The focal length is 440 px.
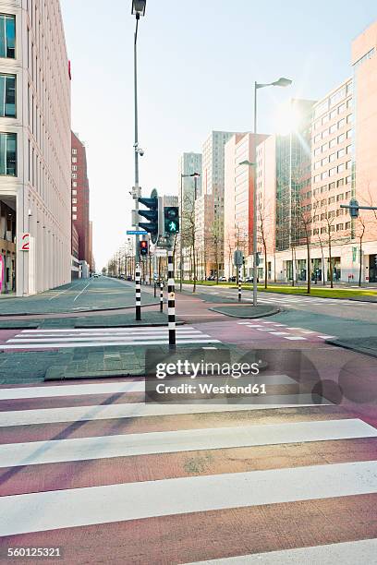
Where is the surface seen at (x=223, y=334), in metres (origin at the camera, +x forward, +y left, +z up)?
(12.45, -0.97, -1.46)

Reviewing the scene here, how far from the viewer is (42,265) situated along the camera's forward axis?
37.0 metres

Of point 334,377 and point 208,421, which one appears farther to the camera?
point 334,377

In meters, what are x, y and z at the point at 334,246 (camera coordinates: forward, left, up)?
(78.94, -26.01, 6.48)

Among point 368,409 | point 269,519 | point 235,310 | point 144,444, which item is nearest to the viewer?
point 269,519

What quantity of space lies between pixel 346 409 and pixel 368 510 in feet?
7.76

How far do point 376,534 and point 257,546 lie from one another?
81 centimetres

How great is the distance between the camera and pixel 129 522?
120 inches

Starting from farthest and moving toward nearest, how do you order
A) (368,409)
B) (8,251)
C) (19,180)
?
(8,251), (19,180), (368,409)

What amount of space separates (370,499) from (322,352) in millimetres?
6332

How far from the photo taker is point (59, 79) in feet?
176

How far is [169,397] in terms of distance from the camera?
6.07 m

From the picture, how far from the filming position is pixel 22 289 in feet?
95.2

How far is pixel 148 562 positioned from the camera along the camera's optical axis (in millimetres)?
2639

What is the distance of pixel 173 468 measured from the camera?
3859 mm

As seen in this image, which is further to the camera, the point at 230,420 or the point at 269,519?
the point at 230,420

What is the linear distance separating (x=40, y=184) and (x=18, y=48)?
10269mm

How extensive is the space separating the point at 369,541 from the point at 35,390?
15.8 ft

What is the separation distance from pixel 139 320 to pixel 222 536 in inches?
496

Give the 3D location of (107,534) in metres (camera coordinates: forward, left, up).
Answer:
(2.90, 0.53, -1.65)

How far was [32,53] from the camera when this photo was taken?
33.2 metres

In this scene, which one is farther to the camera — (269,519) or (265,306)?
(265,306)

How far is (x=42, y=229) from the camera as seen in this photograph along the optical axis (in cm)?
3831
